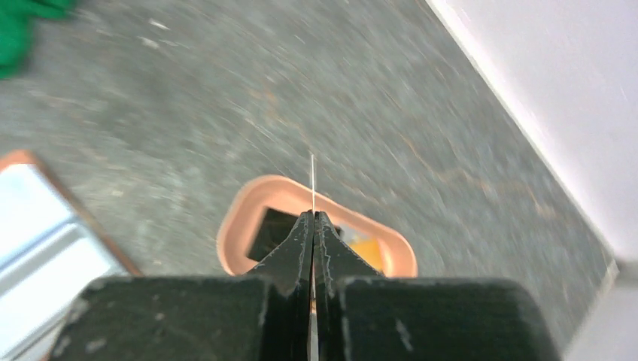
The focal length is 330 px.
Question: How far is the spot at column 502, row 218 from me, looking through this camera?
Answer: 0.428 m.

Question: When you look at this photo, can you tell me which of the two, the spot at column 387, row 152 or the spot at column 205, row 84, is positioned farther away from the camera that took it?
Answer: The spot at column 387, row 152.

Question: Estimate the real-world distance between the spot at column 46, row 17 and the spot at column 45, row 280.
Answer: 0.241 m.

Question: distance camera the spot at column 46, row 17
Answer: 0.303 m.

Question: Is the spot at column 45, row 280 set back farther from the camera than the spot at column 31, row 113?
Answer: No.

